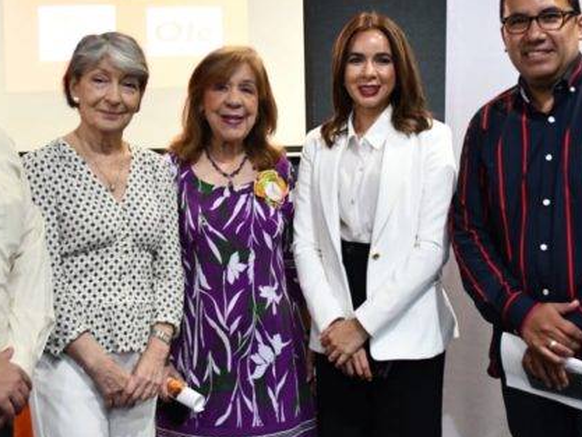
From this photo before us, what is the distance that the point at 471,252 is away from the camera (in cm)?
199

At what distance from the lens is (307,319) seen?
2371 mm

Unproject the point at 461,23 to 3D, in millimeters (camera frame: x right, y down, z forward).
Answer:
(690, -792, 3070)

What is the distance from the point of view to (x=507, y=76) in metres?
3.03

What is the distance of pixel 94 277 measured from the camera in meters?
2.02

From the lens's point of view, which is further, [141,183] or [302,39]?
[302,39]

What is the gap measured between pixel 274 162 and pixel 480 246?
68cm

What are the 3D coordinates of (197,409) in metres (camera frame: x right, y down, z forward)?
(-0.25, 0.52, 2.16)

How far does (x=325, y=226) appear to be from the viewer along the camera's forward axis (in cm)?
222

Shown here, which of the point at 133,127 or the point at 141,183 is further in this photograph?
the point at 133,127

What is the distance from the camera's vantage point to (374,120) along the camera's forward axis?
2.26 m

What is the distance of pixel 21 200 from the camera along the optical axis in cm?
177

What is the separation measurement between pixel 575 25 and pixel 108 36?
121 cm

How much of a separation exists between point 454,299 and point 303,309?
1008 mm

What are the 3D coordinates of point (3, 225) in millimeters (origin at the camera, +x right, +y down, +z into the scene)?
(-605, 14, 1678)

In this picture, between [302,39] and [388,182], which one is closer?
[388,182]

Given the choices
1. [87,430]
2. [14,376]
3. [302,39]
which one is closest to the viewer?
[14,376]

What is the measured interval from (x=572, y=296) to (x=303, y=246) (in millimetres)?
773

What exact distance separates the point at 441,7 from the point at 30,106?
221 centimetres

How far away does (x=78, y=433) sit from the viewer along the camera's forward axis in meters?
2.01

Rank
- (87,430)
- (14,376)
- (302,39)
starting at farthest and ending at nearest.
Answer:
(302,39), (87,430), (14,376)

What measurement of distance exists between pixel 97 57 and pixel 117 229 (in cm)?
45

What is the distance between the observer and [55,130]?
411 centimetres
